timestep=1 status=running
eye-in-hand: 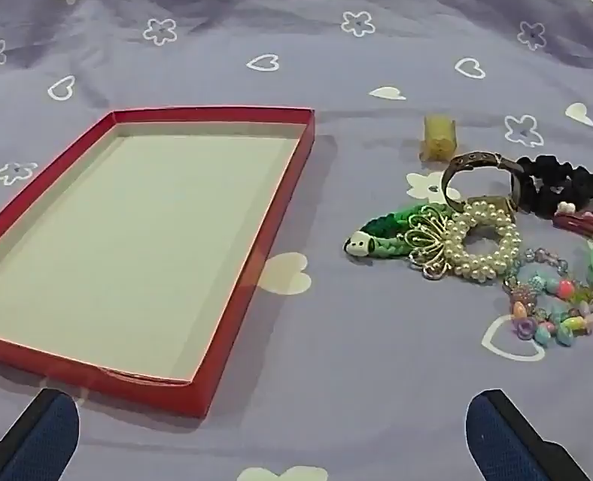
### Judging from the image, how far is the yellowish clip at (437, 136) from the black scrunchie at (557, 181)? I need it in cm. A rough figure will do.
That's roughly 11 centimetres.

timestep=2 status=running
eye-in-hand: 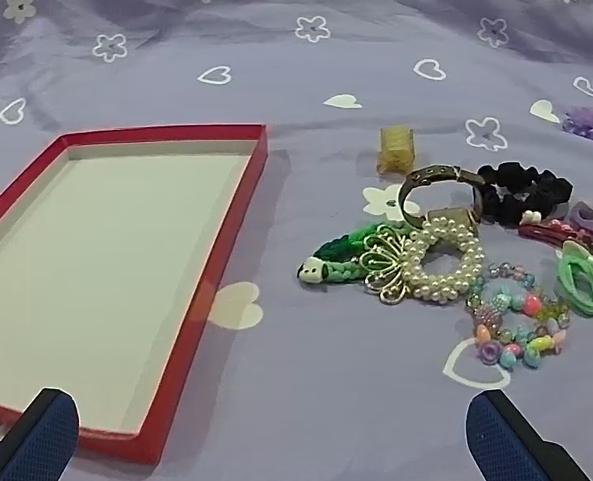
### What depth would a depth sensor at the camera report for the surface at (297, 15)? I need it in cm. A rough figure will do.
Roughly 53 centimetres from the viewpoint.

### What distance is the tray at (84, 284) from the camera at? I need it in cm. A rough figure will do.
The depth is 28 centimetres.

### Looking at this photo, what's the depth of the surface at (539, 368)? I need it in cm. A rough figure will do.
It's 22 centimetres away.

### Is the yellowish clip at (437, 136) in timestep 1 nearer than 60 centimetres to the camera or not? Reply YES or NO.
YES

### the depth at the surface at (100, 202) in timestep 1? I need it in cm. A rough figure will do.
Its depth is about 35 centimetres.

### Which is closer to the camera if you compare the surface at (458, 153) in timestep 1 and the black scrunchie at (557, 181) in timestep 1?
Going with the black scrunchie at (557, 181) in timestep 1.

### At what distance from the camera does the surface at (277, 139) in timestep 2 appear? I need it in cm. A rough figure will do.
Depth: 41 centimetres.

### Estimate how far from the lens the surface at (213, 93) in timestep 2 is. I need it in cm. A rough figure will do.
Depth: 45 centimetres.

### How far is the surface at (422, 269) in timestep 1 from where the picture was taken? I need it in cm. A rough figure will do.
About 27 centimetres.

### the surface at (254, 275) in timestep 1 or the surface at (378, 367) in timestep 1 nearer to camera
The surface at (378, 367) in timestep 1, by the look of it.

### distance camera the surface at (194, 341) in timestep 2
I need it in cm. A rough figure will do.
24 centimetres from the camera.

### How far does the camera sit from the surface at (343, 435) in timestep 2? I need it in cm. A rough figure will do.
It's 20 centimetres away.

